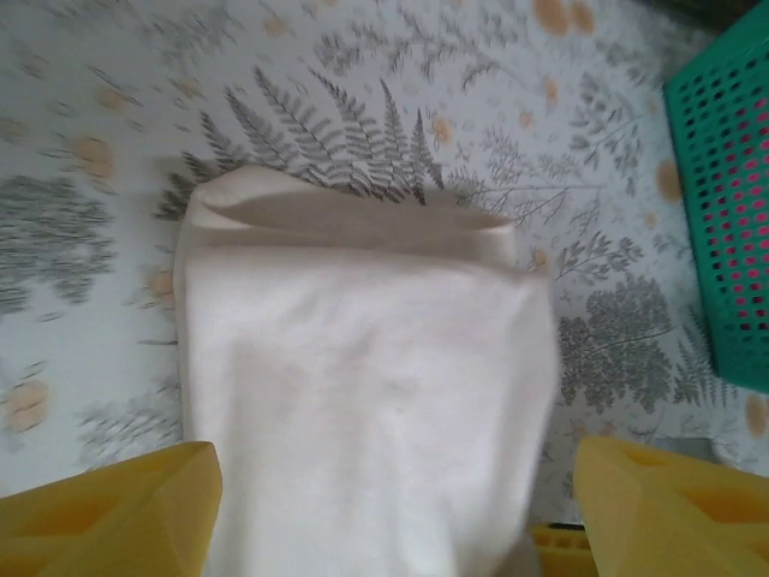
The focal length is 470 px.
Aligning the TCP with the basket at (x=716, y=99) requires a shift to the right.
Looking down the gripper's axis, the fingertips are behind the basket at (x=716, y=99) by 34.8 cm.
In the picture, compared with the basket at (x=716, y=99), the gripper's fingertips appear lower.
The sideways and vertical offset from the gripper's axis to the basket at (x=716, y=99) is 27.0 cm right and 4.6 cm up.
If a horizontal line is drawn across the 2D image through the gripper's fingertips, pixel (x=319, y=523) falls below it.
